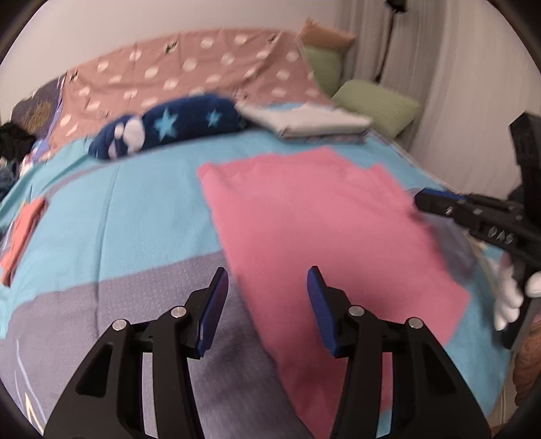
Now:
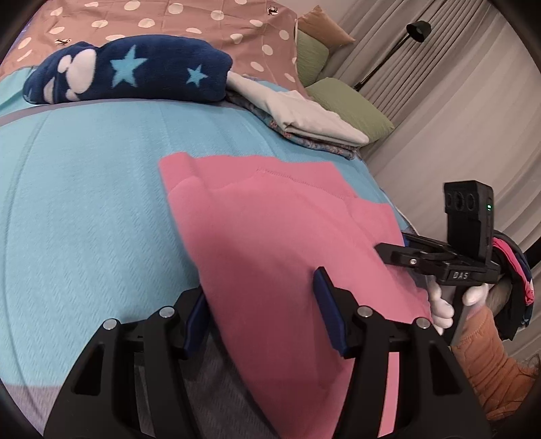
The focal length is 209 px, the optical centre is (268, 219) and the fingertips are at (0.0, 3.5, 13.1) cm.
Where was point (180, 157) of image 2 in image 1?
[205, 166]
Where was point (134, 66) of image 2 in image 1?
[171, 122]
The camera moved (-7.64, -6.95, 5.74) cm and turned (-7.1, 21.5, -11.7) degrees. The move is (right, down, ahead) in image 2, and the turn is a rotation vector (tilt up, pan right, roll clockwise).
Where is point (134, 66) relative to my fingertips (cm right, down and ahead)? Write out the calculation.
Same point in image 1: (171, 122)
Lens distortion: too large to triangulate
Depth ≈ 15.2 cm
Right of the camera ≈ -15.4 cm
Down from the camera ≈ -17.6 cm
Offset = (right, down, depth) − fingertips = (-15.4, -17.6, 15.2) − (0.0, 3.5, 13.1) = (-15.4, -21.1, 2.1) cm
Between the fingers? no
